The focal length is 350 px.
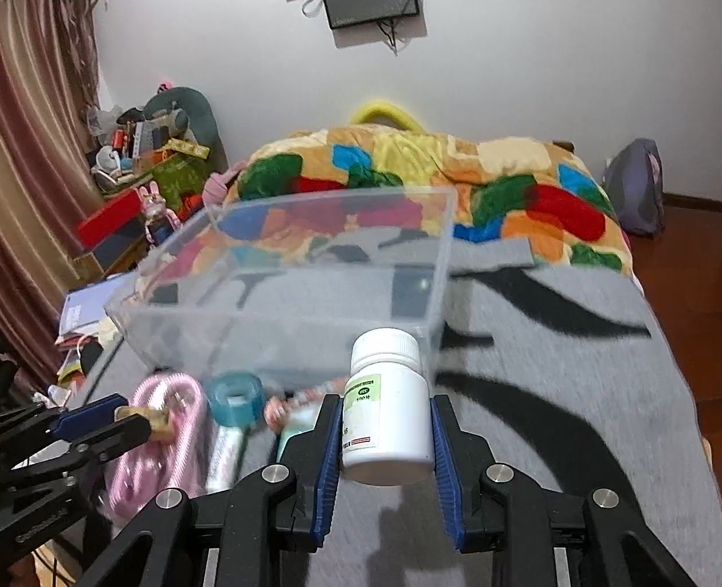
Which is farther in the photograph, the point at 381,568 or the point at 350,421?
the point at 381,568

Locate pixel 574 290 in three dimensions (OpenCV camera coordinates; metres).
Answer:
(0.171, -0.005, 0.248)

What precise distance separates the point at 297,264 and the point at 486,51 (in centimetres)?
149.6

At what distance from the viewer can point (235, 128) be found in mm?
1669

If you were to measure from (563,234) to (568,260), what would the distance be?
5.8 cm

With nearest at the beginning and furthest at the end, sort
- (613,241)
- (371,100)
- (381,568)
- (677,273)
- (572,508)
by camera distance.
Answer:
1. (572,508)
2. (381,568)
3. (613,241)
4. (677,273)
5. (371,100)

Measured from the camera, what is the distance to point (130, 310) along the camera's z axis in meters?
0.220

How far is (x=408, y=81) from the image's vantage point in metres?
1.405

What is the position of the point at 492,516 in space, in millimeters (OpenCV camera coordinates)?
(28, 49, 62)

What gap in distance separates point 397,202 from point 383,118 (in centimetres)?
146.0

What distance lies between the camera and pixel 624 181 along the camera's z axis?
1211 millimetres

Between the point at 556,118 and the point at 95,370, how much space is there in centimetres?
182.9

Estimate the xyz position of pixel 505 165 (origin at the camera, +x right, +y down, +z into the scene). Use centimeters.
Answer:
(31.3, -28.7, 70.0)

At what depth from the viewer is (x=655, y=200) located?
1.121 m

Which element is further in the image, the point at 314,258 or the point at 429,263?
the point at 314,258

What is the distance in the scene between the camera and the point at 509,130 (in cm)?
145.3

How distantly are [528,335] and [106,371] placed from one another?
0.381 metres

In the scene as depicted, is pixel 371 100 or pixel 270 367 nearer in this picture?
pixel 270 367

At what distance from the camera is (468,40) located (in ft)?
3.984

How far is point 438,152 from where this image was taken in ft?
2.569

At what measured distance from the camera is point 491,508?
65 millimetres

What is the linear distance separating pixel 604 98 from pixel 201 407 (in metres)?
1.875

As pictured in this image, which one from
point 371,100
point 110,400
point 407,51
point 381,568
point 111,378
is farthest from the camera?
point 371,100
